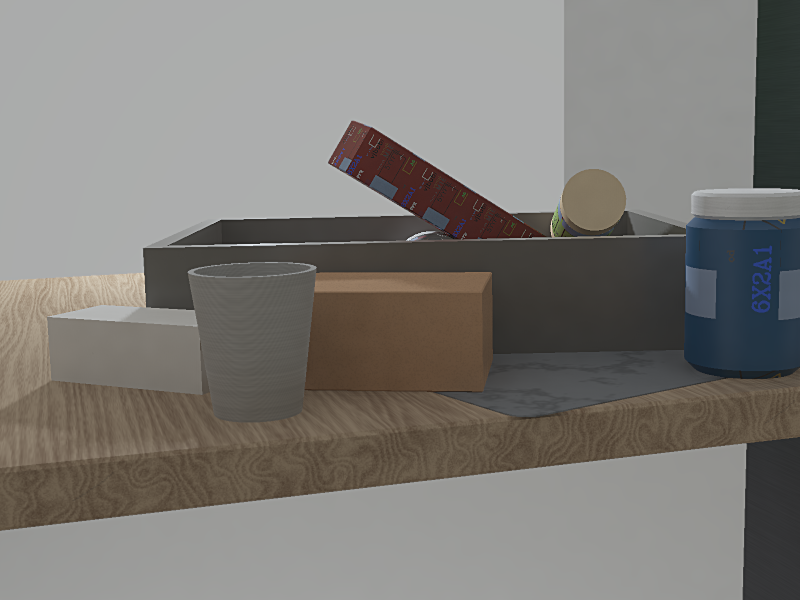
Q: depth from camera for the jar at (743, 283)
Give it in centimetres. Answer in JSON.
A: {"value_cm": 62.1}
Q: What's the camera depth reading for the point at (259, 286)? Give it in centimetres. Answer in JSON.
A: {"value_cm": 54.4}
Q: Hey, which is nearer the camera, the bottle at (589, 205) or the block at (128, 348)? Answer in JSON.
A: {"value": "block"}
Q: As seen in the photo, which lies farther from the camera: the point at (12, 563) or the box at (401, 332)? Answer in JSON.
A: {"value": "point at (12, 563)"}
